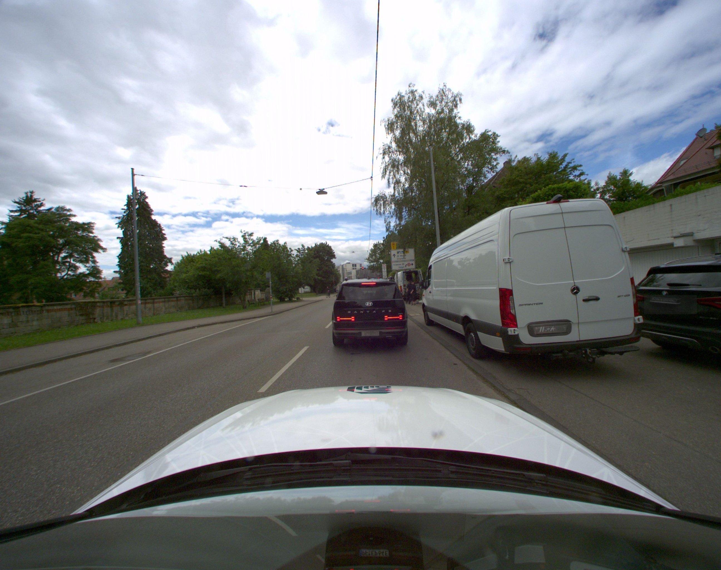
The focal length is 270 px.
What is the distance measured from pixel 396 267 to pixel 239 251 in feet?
41.7

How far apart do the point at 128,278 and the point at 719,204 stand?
194 feet

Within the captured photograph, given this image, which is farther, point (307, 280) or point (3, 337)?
point (307, 280)

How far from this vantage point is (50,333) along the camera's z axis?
1191 cm

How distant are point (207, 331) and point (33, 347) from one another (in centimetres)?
510

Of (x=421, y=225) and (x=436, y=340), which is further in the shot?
(x=421, y=225)

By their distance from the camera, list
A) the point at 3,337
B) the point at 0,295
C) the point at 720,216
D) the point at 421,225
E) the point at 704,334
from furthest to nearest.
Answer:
the point at 0,295, the point at 421,225, the point at 3,337, the point at 720,216, the point at 704,334

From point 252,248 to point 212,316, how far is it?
8315 millimetres

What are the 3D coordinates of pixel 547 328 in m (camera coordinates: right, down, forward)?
(2.61, 0.64, 3.89)

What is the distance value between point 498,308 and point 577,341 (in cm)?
110

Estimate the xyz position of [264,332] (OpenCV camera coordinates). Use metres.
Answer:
(-3.68, 1.77, 9.86)

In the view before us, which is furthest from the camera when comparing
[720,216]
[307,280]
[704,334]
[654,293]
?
[307,280]

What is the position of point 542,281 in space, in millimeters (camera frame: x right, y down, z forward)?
(2578, -24, 3931)

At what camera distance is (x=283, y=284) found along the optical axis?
3309 cm

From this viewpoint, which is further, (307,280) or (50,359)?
(307,280)

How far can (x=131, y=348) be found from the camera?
876cm

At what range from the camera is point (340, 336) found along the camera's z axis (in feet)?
20.0

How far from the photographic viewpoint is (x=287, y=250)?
33177 mm

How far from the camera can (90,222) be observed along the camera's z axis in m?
40.0

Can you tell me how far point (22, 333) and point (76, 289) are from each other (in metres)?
40.8

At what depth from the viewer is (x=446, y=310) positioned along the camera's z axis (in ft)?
22.8

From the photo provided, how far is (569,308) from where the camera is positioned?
12.7 ft

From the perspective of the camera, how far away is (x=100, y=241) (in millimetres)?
42435
